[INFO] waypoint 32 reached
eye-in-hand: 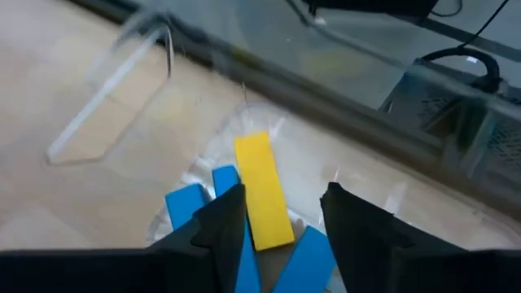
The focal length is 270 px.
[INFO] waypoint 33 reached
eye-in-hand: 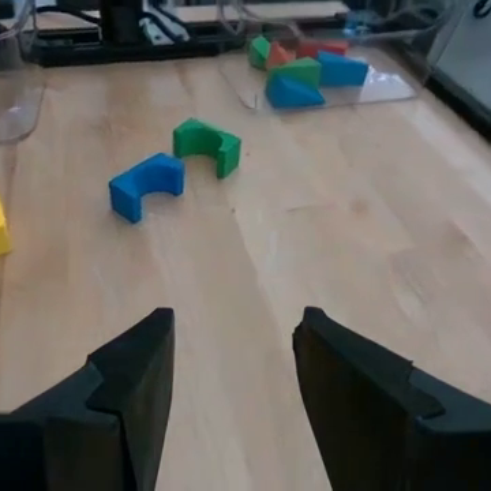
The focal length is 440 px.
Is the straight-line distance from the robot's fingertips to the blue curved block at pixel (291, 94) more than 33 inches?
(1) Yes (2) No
2
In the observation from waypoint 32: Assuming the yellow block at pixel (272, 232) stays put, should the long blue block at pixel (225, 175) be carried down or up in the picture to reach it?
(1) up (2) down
2
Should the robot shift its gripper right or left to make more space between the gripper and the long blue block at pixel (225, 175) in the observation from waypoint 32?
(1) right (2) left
1
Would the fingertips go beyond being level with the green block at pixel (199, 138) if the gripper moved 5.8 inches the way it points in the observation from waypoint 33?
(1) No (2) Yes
1
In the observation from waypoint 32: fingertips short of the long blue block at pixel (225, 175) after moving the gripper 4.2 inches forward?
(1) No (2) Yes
1
